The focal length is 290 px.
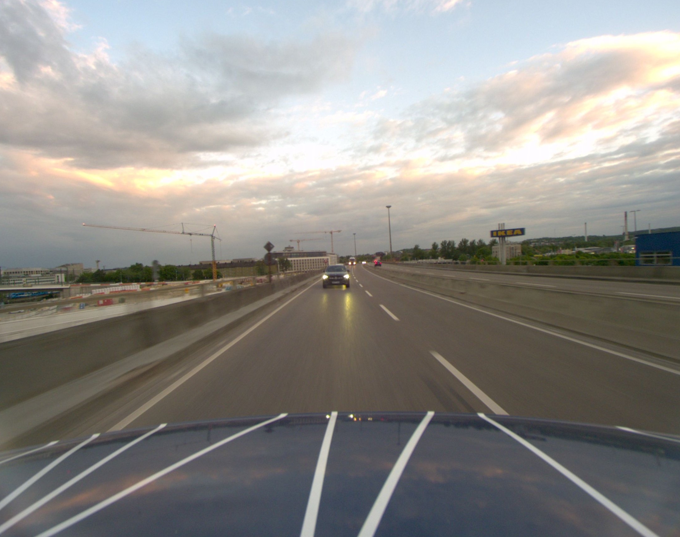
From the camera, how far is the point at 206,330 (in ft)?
22.7

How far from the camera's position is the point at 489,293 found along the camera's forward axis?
1063 centimetres

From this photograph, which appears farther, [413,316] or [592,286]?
[592,286]

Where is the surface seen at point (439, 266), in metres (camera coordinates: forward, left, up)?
(44.84, -15.51, 0.27)

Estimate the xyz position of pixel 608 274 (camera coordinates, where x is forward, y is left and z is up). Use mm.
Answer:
(16178, -14968, -342)

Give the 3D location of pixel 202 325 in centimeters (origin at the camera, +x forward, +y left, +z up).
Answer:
(692, 338, -139)

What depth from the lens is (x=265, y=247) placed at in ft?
47.5

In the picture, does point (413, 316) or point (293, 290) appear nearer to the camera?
point (413, 316)

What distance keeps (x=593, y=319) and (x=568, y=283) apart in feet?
40.6

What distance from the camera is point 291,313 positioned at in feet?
33.5

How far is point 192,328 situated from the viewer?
6476mm

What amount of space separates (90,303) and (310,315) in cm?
1979

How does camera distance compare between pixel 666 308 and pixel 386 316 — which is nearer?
pixel 666 308

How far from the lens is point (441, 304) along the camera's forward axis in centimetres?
1122

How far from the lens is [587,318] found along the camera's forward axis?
21.2ft

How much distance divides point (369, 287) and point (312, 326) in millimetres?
12776

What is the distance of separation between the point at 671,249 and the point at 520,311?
59401mm

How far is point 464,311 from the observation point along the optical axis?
31.2 feet

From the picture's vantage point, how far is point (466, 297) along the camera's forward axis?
1213 cm

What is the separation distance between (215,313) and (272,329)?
1638mm

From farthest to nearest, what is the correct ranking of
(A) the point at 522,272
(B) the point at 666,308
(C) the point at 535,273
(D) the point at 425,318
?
(A) the point at 522,272 → (C) the point at 535,273 → (D) the point at 425,318 → (B) the point at 666,308

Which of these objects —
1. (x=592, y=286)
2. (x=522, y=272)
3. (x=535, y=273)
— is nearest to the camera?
(x=592, y=286)

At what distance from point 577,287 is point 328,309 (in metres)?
12.2
